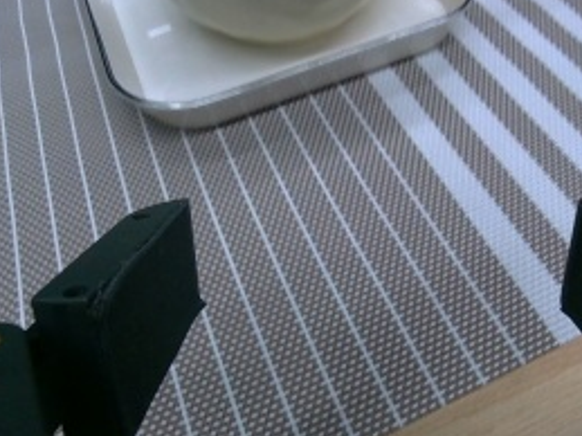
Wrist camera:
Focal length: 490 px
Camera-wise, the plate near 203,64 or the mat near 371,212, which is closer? Pretty sure it's the mat.
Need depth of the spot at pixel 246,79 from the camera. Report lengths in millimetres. It's roughly 194 millimeters from the lens.
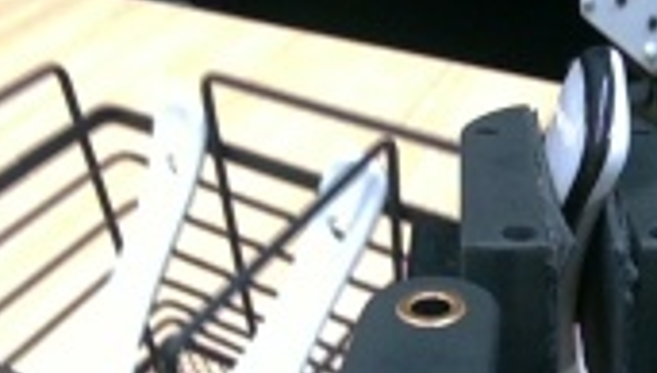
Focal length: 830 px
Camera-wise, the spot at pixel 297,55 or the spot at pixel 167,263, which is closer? Pretty sure it's the spot at pixel 167,263.
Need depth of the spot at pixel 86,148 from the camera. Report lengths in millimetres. It's roughly 252 millimeters from the lens.
